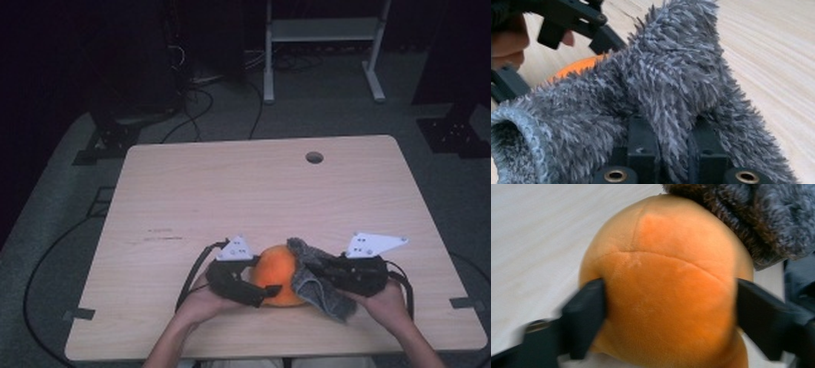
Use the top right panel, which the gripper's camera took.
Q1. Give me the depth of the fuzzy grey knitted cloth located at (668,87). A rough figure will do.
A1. Approximately 9cm.

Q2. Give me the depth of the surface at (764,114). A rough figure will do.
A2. Approximately 24cm.

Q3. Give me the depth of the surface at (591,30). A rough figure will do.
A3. Approximately 21cm.

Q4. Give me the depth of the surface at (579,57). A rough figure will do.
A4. Approximately 34cm.

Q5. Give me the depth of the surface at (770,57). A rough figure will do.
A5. Approximately 31cm.

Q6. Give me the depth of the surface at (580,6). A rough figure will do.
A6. Approximately 20cm.

